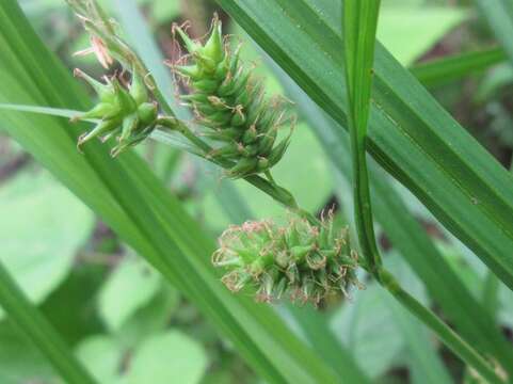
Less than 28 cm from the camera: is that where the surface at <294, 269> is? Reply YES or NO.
YES
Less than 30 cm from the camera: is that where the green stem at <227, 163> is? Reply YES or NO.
YES
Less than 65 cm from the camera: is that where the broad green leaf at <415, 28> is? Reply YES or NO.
YES
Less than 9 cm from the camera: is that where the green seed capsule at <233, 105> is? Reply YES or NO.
NO
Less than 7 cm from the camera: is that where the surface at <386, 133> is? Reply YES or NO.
NO
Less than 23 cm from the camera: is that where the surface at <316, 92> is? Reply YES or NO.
YES
